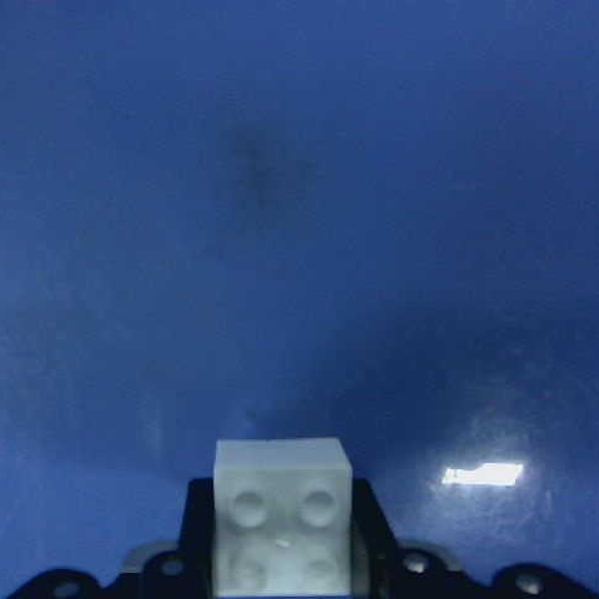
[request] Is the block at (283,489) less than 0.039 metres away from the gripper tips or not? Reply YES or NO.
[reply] YES.
